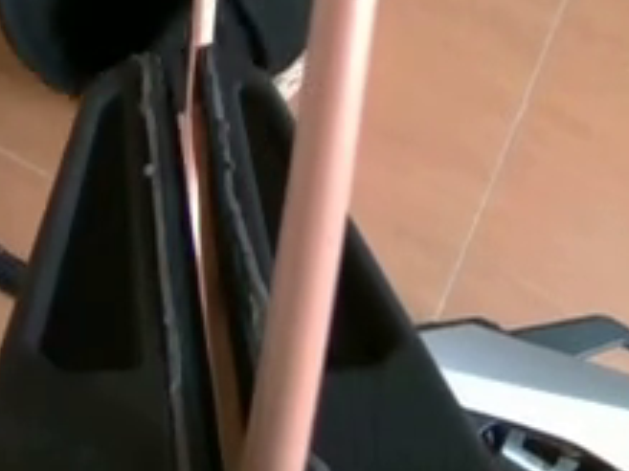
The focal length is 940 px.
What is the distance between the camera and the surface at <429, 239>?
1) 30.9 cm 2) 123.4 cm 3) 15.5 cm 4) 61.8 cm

2

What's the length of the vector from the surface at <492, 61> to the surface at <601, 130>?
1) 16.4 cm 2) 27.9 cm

1

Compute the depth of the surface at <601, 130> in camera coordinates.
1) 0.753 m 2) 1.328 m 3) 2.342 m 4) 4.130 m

2

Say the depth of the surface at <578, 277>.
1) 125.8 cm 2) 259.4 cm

1

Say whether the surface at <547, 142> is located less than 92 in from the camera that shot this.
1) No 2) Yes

2

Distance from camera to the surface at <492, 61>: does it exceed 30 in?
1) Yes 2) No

1

